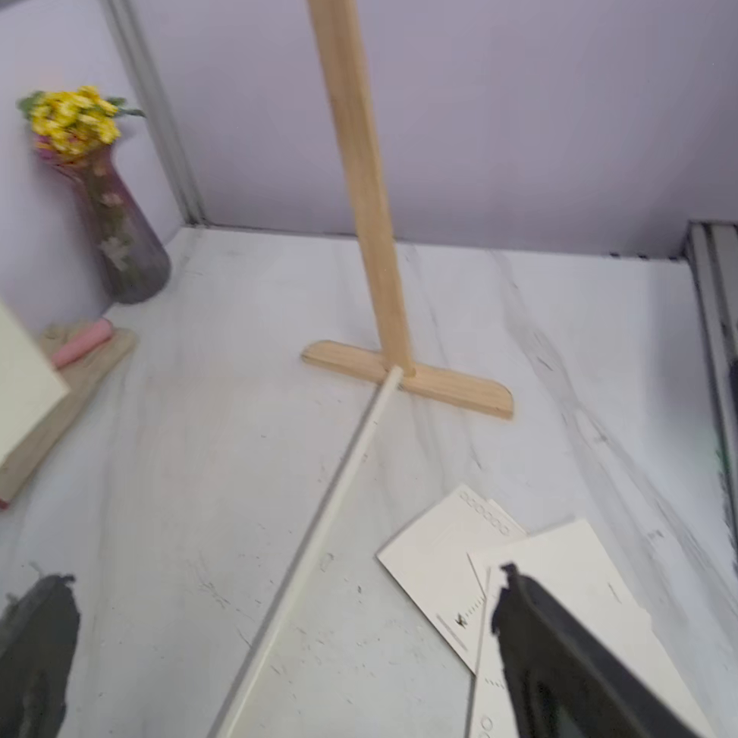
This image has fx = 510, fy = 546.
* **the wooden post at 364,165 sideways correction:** 5.2 cm right
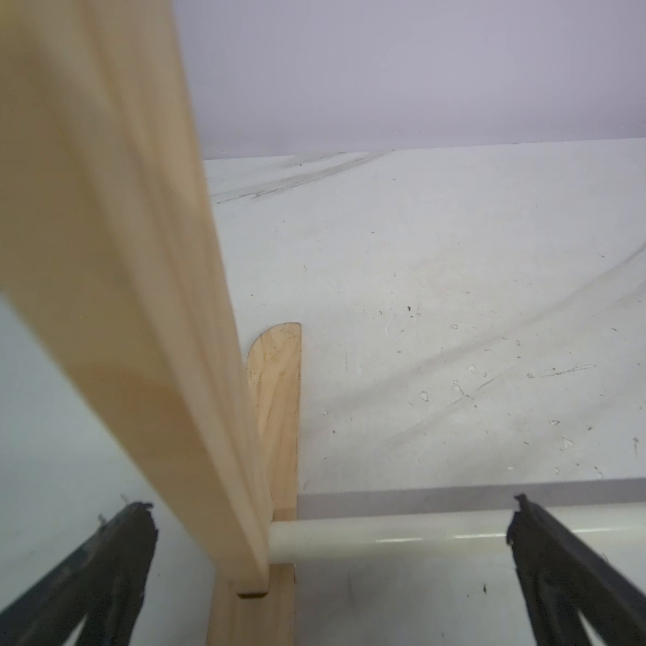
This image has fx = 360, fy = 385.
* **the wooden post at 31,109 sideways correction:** 2.5 cm left
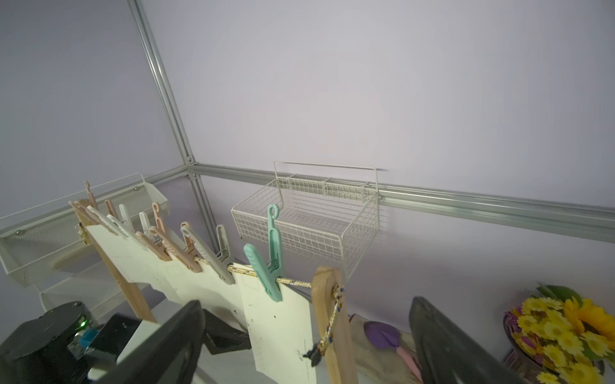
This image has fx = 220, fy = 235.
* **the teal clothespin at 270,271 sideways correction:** 2.9 cm left
